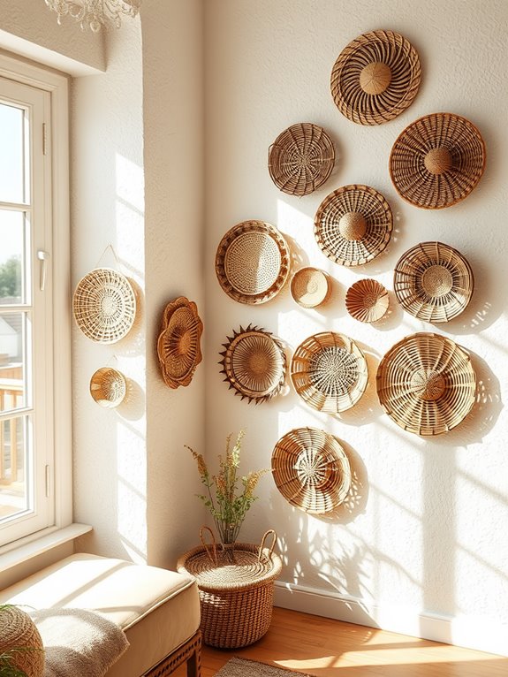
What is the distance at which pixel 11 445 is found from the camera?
259 cm

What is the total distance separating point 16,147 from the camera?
256cm

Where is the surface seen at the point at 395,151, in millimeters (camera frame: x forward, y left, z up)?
(2672, -564, 746)

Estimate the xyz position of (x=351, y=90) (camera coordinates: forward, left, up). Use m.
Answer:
(2.75, -0.40, 1.02)

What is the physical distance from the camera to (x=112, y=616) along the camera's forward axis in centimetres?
207

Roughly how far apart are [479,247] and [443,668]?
5.31 feet

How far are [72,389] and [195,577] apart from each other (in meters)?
0.93

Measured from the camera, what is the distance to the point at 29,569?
2564 mm

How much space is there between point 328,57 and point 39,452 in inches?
79.8

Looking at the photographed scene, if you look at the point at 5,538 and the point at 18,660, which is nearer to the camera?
the point at 18,660

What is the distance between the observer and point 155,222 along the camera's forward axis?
275cm

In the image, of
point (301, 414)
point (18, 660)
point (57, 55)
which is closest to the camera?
point (18, 660)

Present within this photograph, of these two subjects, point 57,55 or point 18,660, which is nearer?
point 18,660

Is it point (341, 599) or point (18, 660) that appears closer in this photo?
point (18, 660)

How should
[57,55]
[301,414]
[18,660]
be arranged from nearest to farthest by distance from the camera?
1. [18,660]
2. [57,55]
3. [301,414]

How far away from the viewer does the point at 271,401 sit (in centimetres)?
305

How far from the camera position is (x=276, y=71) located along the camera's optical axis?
2934mm

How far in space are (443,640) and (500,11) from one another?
247 centimetres

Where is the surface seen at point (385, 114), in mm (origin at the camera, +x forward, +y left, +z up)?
(2703, -532, 905)

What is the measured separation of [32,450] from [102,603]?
2.53ft

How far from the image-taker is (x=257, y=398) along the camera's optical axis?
9.99ft

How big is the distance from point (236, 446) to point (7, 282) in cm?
115

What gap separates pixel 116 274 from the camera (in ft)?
8.89
